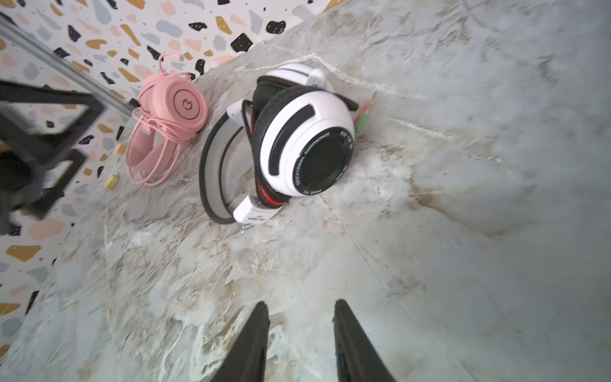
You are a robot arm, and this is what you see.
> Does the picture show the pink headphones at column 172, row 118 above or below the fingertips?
above
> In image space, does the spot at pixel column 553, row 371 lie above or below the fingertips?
below
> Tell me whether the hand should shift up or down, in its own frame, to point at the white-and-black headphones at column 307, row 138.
up
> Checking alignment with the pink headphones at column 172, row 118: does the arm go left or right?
left
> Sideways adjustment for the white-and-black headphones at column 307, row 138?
0.8 cm right
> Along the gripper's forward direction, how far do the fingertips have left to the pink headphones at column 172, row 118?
34.1 cm
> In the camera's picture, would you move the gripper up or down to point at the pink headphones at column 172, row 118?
up
